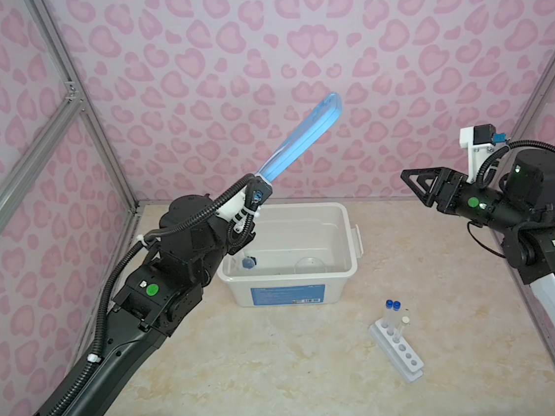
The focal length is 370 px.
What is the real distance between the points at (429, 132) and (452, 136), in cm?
6.9
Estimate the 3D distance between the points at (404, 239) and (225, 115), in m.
0.644
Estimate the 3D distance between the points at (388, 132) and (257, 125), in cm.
38.1
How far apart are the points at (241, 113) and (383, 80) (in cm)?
38.8
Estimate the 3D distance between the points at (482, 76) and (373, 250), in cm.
53.8
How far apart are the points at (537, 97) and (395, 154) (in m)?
0.381
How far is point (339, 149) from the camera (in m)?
1.124
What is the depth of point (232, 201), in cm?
53.7
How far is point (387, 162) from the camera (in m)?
1.158
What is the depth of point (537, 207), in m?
0.484
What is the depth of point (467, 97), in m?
0.996
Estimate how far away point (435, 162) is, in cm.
116.2
